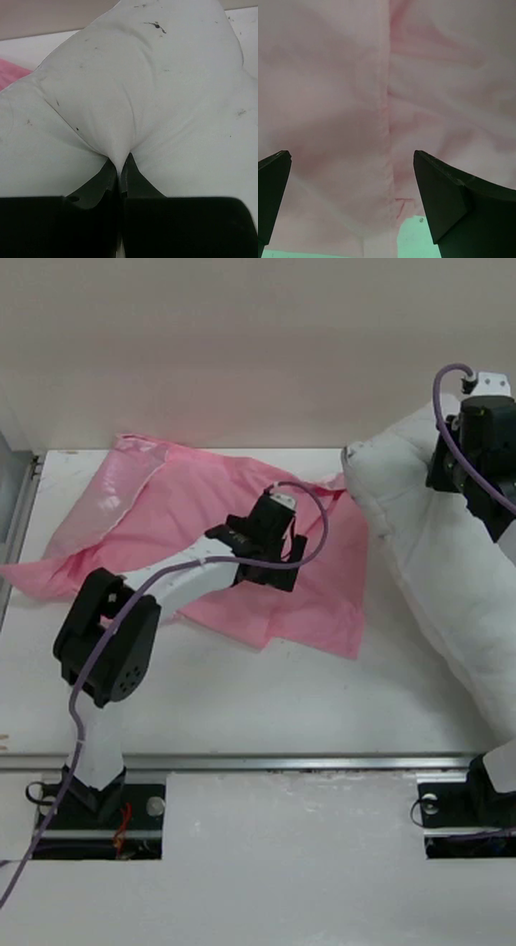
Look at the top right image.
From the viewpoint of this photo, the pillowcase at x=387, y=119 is 20.6 centimeters away.
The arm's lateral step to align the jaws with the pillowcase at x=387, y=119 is 3.5 centimeters to the right.
